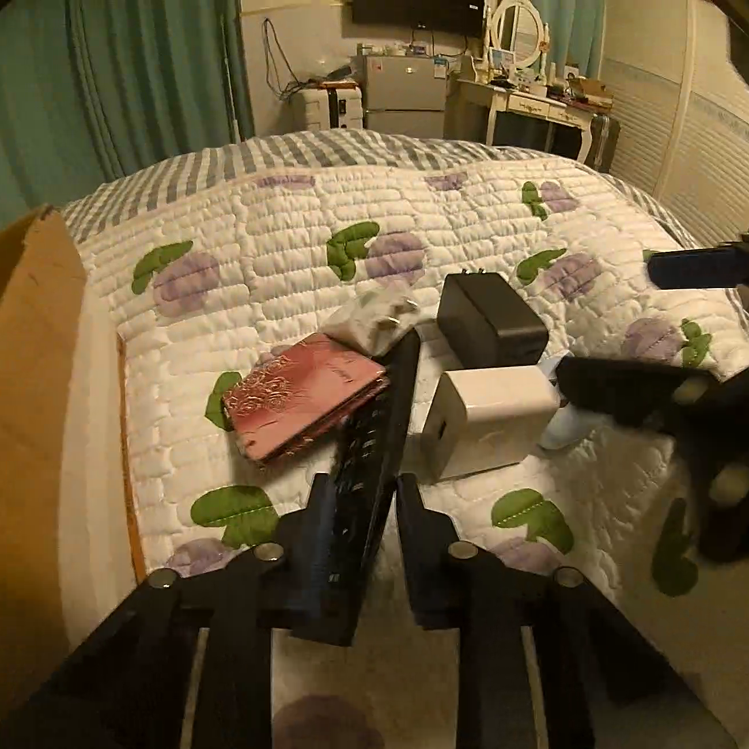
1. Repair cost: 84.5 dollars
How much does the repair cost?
The repair costs 84.5 dollars.
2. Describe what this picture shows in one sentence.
A black gripper reaches over a bed with a flowered quilt, where a remote control, a pink booklet-like item and two chargers lie near a cardboard box.
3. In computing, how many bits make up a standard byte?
Eight bits
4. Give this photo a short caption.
Gripper over small items on a bed
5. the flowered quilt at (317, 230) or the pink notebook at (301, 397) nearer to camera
the pink notebook
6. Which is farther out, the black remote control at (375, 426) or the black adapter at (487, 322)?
the black adapter
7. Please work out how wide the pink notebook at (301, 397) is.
2.7 inches
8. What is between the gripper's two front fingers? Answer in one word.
Remote
